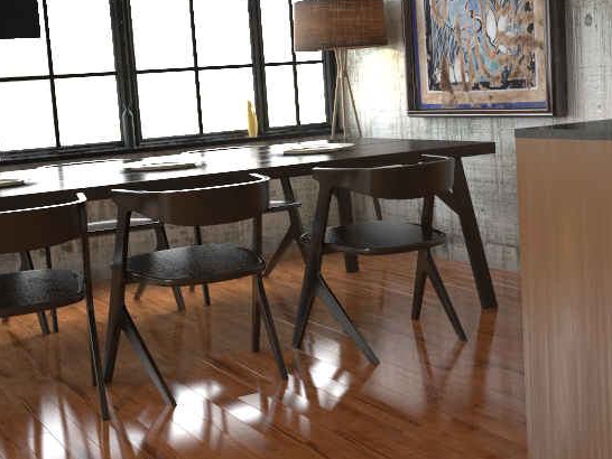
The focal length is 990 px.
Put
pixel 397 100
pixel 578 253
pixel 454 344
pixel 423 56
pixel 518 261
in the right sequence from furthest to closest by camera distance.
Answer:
pixel 397 100 > pixel 423 56 > pixel 518 261 > pixel 454 344 > pixel 578 253

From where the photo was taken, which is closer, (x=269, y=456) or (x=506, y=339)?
(x=269, y=456)

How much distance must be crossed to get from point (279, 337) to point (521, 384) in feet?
5.22

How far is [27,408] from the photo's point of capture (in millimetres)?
4690

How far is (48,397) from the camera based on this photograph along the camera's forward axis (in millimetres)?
4819

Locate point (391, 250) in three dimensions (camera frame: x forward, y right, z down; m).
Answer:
(5.03, 0.43, 0.10)

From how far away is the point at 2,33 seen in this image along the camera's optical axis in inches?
285

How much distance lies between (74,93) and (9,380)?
3075 millimetres

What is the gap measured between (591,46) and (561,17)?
0.94ft

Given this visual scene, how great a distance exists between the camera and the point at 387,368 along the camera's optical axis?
4.93 m

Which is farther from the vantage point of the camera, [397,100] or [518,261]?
[397,100]

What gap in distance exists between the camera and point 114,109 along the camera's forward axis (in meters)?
7.79

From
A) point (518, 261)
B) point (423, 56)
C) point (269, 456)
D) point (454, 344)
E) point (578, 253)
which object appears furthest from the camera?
point (423, 56)

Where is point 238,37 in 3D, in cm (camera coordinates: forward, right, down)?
(824, -57, -160)

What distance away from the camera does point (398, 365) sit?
4.97 meters

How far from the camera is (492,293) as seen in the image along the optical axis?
6.03m

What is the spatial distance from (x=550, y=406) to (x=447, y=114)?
15.0 feet

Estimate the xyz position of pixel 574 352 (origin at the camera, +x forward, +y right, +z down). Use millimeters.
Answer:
(2774, 746, 341)

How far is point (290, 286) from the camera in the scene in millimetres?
7066

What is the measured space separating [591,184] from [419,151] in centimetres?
307

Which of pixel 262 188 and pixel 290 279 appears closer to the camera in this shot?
pixel 262 188

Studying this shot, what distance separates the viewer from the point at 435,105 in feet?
24.5

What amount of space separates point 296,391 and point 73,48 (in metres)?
4.02
